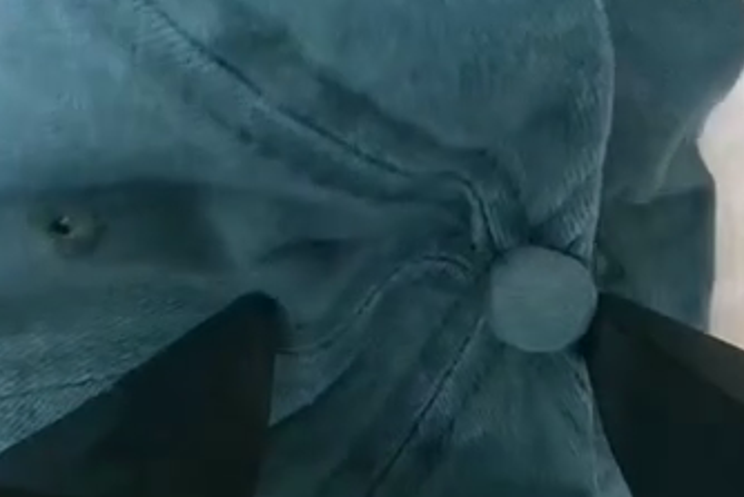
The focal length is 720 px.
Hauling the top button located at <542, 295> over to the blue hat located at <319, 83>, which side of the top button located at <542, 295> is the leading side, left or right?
left
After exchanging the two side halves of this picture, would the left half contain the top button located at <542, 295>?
yes
